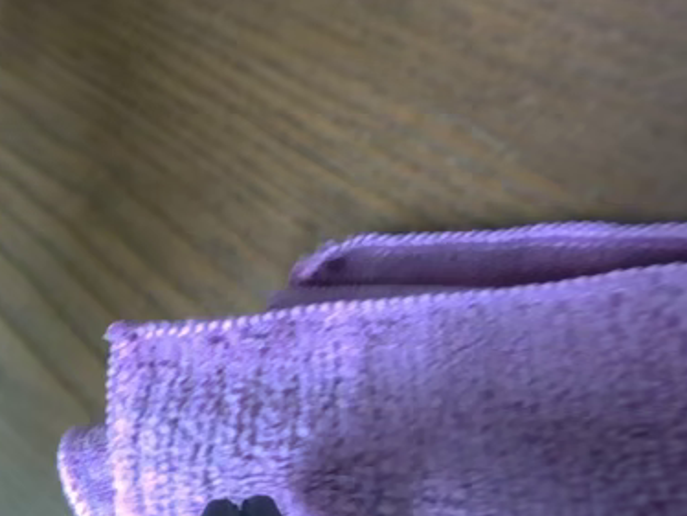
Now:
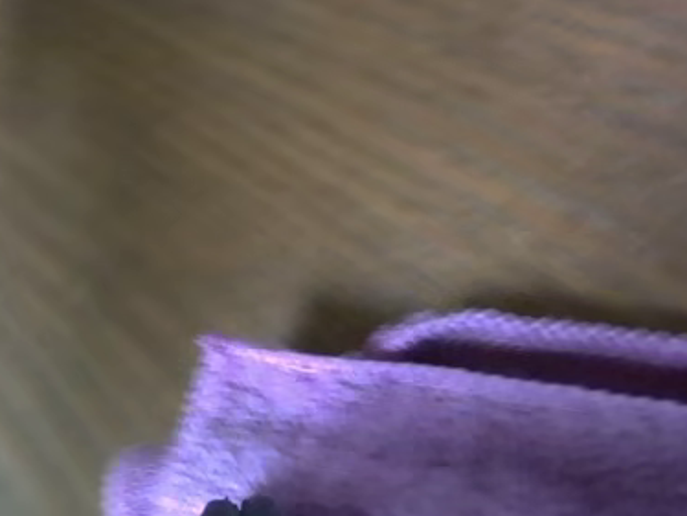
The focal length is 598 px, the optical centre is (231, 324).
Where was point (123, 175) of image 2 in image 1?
[112, 106]
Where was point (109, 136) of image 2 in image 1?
[98, 74]
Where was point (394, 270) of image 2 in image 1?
[331, 174]
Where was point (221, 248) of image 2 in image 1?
[196, 163]
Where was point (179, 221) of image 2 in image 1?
[160, 142]
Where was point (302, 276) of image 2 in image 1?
[261, 182]
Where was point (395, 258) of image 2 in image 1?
[332, 164]
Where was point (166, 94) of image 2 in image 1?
[148, 39]
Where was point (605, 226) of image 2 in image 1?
[480, 136]
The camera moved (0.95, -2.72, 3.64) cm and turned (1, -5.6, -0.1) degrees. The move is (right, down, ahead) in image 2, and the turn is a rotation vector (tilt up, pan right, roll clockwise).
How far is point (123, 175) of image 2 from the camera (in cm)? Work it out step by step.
Same point in image 1: (112, 106)
Lens distortion: small
Without the rotation = (112, 106) rotated by (-1, 5.6, 0.1) degrees = (173, 121)
Parallax in y = 121 - 175 = -54 px
Pixels from centre = 121 - 324 = -203 px
Depth = (focal length * move down - pixels from centre * move ahead) / parallax = (598 * (-2.72) - (-203) * 3.64) / (-54) = (-1626.56 - (-738.92)) / (-54) = -887.64 / (-54) = 16.4 cm
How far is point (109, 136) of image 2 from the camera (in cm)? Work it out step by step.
Same point in image 1: (98, 74)
Lens distortion: small
Without the rotation = (98, 74) rotated by (-1, 5.6, 0.1) degrees = (159, 90)
Parallax in x = 159 - 109 = 50 px
Pixels from centre = 159 - 231 = -72 px
Depth = (focal length * move right - pixels from centre * move ahead) / parallax = (598 * 0.95 - (-72) * 3.64) / 50 = (568.1 - (-262.08)) / 50 = 830.18 / 50 = 16.6 cm
